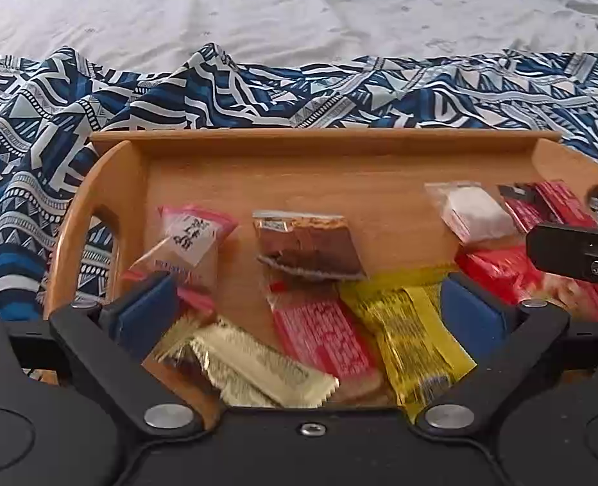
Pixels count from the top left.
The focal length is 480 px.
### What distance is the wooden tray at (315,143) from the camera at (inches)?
13.0 inches

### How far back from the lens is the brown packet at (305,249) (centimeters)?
24.0 centimeters

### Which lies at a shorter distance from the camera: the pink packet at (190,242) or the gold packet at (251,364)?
the gold packet

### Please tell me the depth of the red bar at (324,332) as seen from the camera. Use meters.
0.223 meters

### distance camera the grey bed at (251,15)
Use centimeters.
57.6 centimeters

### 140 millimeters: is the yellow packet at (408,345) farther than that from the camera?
yes

